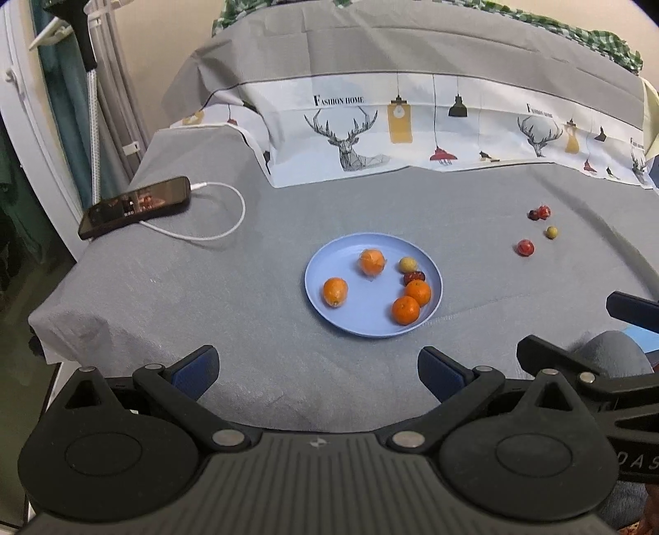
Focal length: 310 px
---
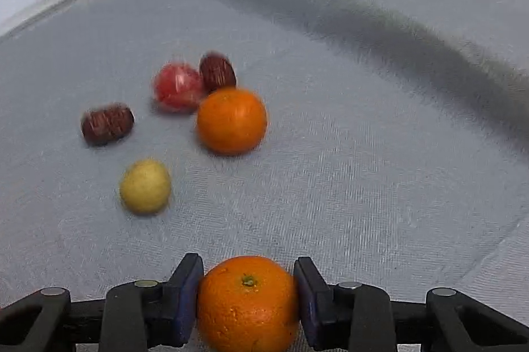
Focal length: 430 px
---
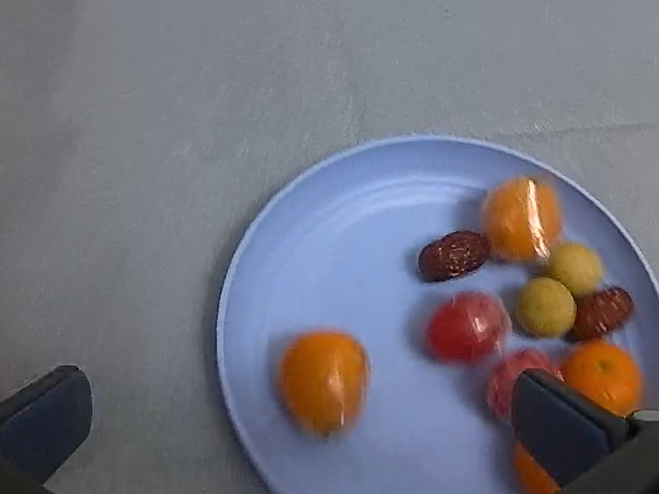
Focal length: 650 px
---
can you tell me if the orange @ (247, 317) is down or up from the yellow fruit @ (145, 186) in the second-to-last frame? down
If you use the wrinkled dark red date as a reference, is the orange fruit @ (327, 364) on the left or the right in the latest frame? left
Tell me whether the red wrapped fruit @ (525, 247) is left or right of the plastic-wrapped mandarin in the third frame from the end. right
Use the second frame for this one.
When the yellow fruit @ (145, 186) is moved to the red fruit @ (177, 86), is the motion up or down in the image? up
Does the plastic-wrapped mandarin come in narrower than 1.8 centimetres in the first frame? nope
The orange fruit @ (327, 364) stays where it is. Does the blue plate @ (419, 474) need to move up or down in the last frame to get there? up
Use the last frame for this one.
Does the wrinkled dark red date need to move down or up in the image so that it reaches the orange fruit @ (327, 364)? down
